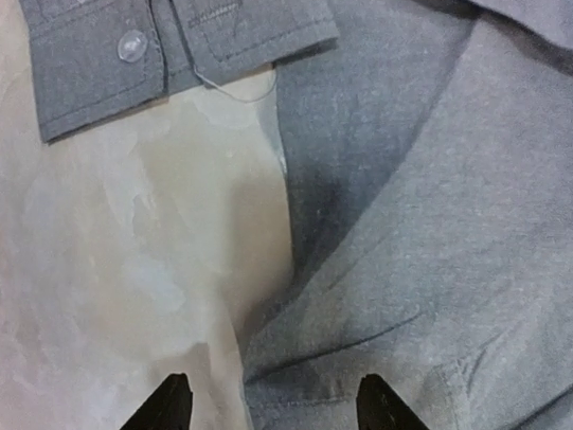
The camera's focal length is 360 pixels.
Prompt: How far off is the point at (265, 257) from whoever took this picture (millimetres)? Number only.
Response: 118

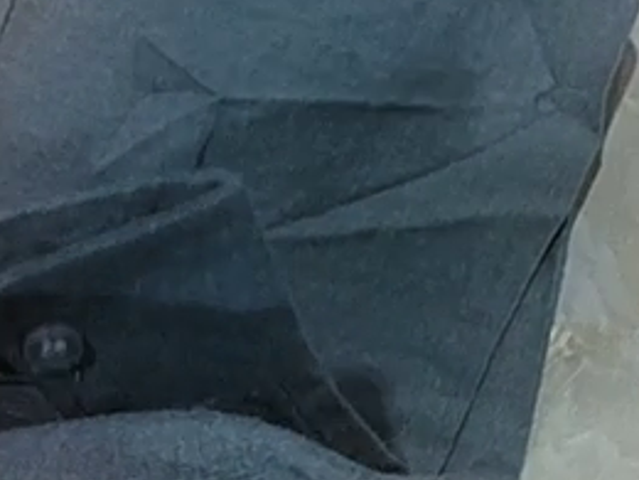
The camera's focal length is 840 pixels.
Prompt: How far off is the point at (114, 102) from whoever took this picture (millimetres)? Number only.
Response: 294

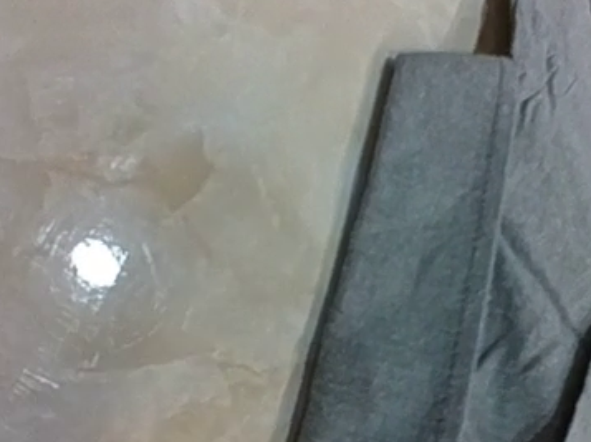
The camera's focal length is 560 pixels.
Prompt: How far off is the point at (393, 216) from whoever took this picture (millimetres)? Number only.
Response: 154

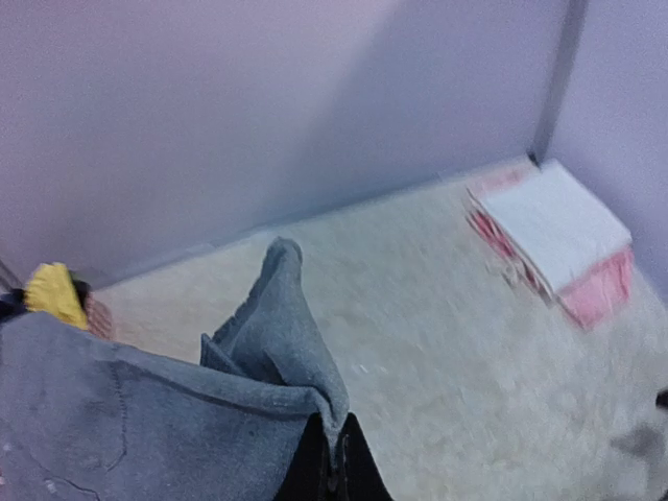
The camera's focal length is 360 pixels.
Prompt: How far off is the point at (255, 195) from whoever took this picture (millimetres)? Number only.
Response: 595

